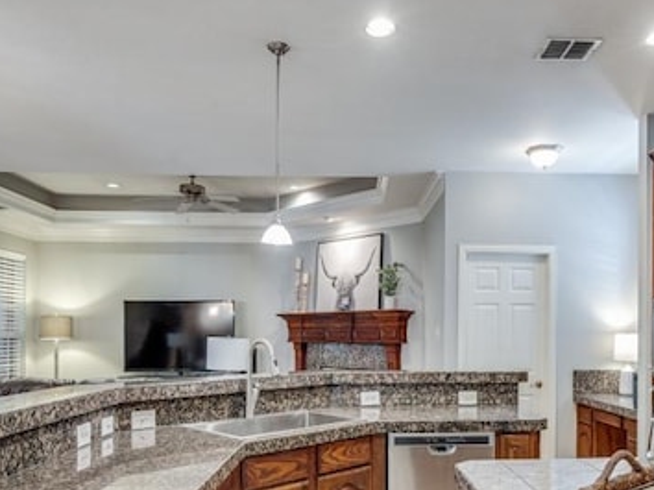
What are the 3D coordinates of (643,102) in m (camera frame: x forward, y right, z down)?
(3.39, 1.77, -0.79)

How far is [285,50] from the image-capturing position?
2.91m

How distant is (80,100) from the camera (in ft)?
12.0

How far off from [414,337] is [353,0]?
4000 millimetres

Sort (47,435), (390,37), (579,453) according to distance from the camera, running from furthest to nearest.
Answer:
(579,453), (390,37), (47,435)

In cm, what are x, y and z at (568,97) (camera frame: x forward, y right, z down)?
(335, 132, -80)

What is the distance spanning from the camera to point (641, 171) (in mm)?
3655

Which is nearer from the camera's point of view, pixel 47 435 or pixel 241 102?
pixel 47 435

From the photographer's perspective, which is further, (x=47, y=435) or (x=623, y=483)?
(x=47, y=435)

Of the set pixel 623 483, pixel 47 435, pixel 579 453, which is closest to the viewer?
pixel 623 483

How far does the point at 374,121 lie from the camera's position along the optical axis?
385 centimetres

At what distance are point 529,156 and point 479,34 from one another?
1897 mm

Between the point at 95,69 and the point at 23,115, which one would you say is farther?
the point at 23,115

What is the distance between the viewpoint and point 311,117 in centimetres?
382

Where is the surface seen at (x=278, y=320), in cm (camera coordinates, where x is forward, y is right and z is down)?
(782, -59, 97)

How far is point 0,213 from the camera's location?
712 cm

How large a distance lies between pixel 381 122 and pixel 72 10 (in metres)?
1.81

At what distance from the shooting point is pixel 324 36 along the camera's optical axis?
2.76m

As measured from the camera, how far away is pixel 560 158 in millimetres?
4473

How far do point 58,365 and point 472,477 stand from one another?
24.5 feet

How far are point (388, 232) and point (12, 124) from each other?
3.61 meters

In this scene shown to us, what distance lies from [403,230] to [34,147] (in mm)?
3364

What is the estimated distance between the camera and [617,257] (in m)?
4.83
